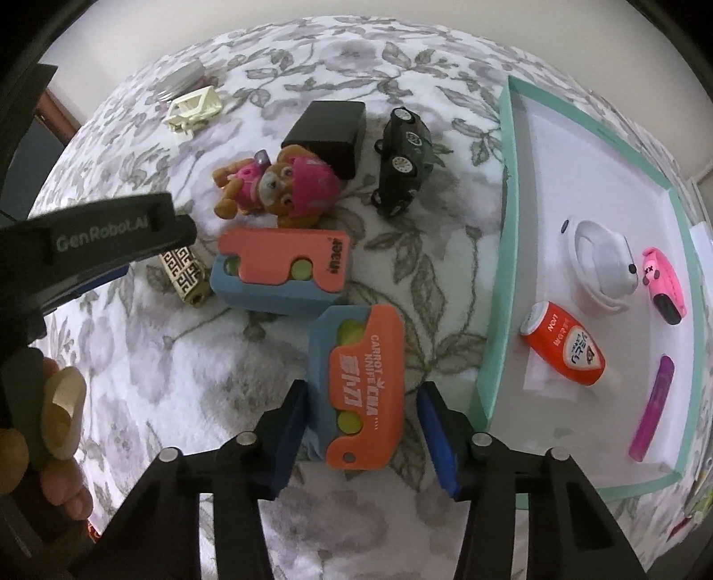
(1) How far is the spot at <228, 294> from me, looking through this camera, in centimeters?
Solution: 12.1 cm
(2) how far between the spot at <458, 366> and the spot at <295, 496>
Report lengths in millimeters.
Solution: 106 mm
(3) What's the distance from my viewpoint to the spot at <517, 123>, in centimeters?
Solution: 15.5 cm
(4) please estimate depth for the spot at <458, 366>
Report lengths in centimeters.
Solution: 12.6 cm
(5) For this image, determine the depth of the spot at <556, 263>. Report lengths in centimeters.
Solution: 13.1 cm
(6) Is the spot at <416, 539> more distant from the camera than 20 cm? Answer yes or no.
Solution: no
